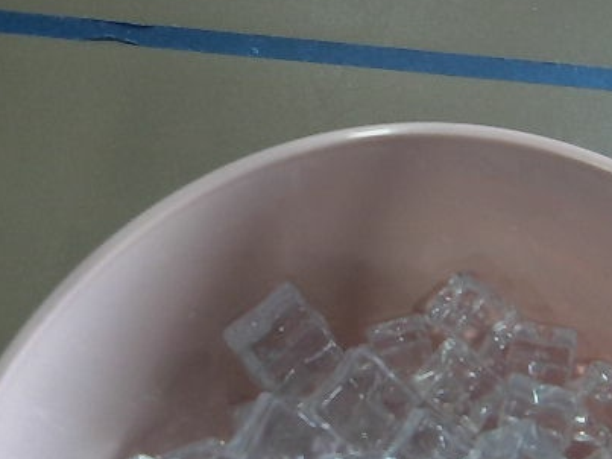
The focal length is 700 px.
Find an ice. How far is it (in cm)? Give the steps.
Location: (289, 350)
Edge pixels: (255, 306), (317, 385)
Size in pixels = sqrt((317 - 255)**2 + (385 - 306)**2) = 100 px
Actual size ~ 2.8 cm
Distance from the camera = focal length * actual size / size in pixels = 700 * 2.8 / 100 = 19.6 cm
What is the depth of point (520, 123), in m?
0.273
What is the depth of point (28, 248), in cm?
24.3
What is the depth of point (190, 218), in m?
0.155
